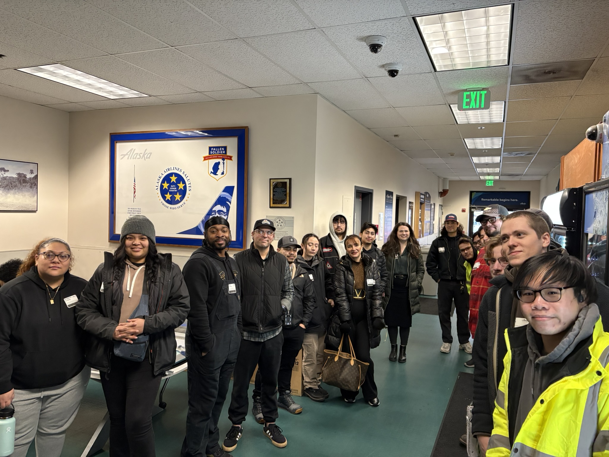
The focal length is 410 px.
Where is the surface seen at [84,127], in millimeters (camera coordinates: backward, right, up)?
(-5867, -3132, 1444)

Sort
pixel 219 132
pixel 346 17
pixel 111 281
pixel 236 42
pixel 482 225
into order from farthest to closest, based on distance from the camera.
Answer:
1. pixel 219 132
2. pixel 482 225
3. pixel 236 42
4. pixel 346 17
5. pixel 111 281

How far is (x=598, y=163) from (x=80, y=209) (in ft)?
20.1

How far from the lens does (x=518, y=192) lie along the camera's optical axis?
16109mm

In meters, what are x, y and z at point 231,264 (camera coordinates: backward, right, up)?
(-2.81, -0.50, -0.25)

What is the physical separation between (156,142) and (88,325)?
12.3 ft

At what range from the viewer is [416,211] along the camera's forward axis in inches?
441

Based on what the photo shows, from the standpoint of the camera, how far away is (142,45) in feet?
11.1

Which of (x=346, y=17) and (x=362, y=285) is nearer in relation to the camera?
(x=346, y=17)

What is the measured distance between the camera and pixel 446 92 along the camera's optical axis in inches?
176

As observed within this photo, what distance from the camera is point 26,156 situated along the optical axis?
5.40 m

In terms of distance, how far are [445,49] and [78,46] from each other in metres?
3.04

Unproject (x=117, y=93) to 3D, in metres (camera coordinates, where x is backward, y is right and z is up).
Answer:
(-4.93, -2.25, 1.61)

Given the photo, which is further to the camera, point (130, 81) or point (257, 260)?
point (130, 81)

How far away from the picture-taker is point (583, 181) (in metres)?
2.48

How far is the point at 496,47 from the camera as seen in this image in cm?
329

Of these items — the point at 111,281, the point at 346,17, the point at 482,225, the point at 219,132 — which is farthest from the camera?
the point at 219,132

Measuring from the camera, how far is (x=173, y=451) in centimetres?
273

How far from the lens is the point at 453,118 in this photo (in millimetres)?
5770

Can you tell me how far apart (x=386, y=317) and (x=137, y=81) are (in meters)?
3.75

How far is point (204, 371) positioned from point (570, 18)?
10.8ft

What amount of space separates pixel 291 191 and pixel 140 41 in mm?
2191

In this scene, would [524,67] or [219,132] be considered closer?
[524,67]
